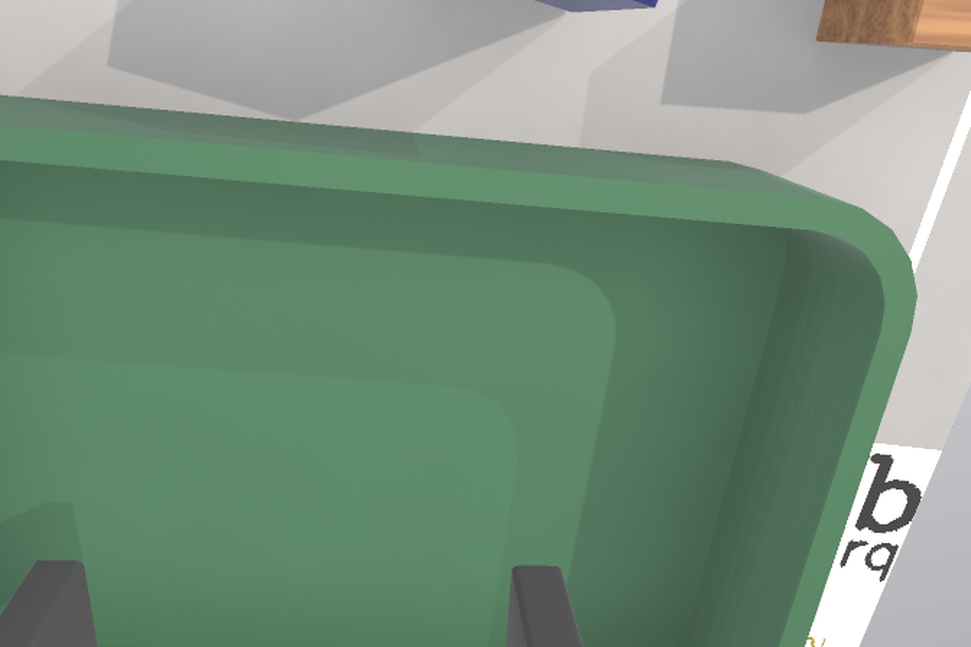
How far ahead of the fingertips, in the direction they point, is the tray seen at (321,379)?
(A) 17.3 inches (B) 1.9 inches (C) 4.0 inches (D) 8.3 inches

(C) 4.0 inches

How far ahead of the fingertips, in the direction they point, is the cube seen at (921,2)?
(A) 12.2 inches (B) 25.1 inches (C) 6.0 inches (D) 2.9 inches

(D) 2.9 inches

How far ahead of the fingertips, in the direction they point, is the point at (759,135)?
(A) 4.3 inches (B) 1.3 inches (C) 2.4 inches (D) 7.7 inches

(A) 4.3 inches

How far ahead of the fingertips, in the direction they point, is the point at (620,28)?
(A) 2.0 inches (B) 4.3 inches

(B) 4.3 inches

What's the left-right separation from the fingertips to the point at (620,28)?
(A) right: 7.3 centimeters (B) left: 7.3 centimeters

(A) right: 7.3 centimeters

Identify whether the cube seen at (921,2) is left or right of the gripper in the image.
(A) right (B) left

(A) right

